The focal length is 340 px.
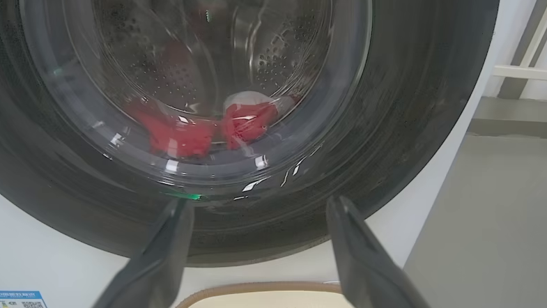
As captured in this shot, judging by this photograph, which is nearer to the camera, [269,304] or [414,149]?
[414,149]

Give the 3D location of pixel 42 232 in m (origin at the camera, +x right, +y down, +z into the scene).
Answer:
(-0.282, 0.096, 0.392)

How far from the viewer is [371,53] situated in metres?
0.33

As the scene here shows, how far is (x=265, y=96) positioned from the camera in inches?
17.18

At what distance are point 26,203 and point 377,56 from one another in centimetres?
37.7

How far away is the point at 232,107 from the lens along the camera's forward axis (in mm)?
440

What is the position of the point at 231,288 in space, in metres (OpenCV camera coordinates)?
(-0.061, 0.199, 0.484)

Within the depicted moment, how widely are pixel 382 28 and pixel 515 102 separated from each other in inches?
66.35

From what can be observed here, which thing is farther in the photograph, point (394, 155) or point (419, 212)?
point (419, 212)

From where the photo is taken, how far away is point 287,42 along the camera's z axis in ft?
1.27

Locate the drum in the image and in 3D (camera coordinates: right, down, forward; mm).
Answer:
(185, 67), at (-103, -101, 402)

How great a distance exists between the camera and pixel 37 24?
0.30 m

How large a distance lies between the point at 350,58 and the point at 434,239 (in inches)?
26.23

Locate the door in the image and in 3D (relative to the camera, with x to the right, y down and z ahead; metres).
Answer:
[412,83], at (0.130, -0.065, 0.327)

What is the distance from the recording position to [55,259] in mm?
417

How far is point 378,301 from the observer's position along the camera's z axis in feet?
0.23

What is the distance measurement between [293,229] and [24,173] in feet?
0.93

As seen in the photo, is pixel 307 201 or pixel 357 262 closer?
pixel 357 262

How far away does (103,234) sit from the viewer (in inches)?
14.16
